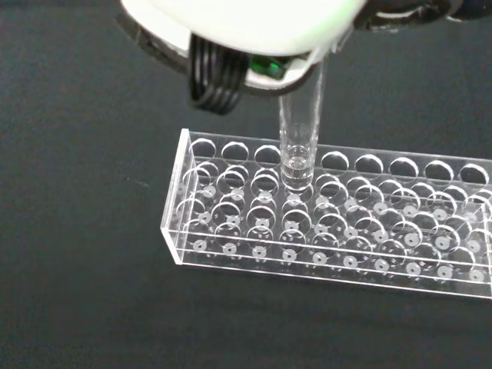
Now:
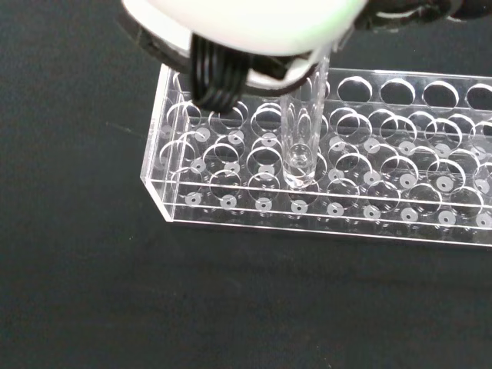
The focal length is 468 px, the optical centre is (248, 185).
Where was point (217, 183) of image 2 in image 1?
[222, 234]
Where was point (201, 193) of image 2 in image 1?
[206, 240]
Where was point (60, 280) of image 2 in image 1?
[84, 313]
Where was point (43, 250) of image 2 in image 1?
[70, 287]
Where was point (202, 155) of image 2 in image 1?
[209, 211]
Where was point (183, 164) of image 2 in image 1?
[192, 217]
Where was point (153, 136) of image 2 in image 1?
[172, 195]
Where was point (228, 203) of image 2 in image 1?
[229, 250]
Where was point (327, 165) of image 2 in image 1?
[314, 220]
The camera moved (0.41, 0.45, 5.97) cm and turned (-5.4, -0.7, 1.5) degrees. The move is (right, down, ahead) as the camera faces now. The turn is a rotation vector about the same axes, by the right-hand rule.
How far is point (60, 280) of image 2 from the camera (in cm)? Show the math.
Same point in image 1: (84, 313)
Lens distortion: small
Corrected for the turn = (84, 313) rotated by (5.4, 0.7, -1.5) degrees = (97, 270)
Disparity in x = 97 - 60 = 37 px
Pixels from centre = 97 - 248 = -151 px
Depth = (focal length * move right - pixels from centre * move ahead) / disparity = (468 * 0.41 - (-151) * 5.97) / 37 = (191.88 - (-901.47)) / 37 = 1093.35 / 37 = 29.5 cm
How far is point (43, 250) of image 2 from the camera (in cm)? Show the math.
Same point in image 1: (70, 287)
Lens distortion: small
Corrected for the turn = (70, 287) rotated by (5.4, 0.7, -1.5) degrees = (81, 246)
Disparity in x = 81 - 43 = 38 px
Pixels from centre = 81 - 248 = -167 px
Depth = (focal length * move right - pixels from centre * move ahead) / disparity = (468 * 0.41 - (-167) * 5.97) / 38 = (191.88 - (-996.99)) / 38 = 1188.87 / 38 = 31.3 cm
